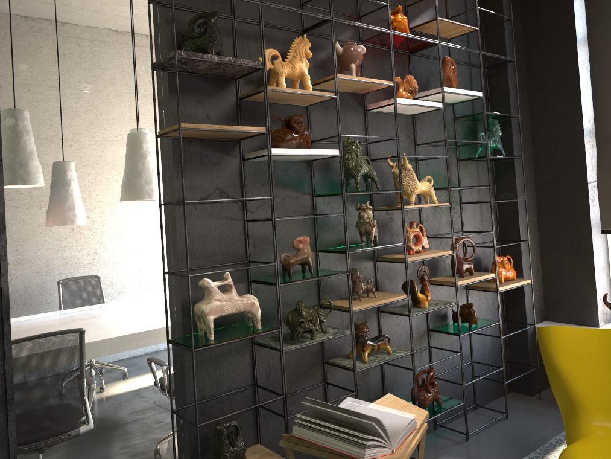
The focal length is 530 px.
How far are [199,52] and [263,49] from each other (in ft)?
1.07

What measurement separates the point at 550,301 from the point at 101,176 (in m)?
3.75

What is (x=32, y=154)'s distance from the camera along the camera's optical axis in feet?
7.66

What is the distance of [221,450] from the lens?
2.62 m

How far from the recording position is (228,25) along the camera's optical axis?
288 cm

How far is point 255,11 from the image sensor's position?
9.80ft

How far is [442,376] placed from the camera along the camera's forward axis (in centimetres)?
401

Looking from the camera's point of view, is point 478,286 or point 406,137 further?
point 478,286

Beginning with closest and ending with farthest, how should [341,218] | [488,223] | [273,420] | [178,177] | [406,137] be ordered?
[178,177]
[273,420]
[341,218]
[406,137]
[488,223]

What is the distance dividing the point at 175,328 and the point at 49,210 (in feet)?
2.79

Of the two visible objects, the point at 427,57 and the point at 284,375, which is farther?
the point at 427,57

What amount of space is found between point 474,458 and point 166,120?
2.81m

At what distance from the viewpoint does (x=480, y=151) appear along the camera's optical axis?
437 centimetres

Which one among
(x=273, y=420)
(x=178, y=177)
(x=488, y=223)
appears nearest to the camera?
(x=178, y=177)

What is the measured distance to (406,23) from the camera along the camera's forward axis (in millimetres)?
3488

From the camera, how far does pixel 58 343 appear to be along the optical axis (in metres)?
2.41

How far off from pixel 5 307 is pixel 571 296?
4052 millimetres

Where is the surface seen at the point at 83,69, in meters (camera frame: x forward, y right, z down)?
(2.46, -1.04, -0.75)

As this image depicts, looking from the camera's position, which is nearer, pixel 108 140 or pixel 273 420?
pixel 108 140

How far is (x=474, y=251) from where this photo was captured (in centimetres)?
398

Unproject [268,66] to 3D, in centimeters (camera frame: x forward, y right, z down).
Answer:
(287, -20, -89)

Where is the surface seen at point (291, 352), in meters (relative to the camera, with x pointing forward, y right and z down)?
(3.14, -0.08, 0.71)

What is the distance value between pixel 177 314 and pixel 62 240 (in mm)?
674
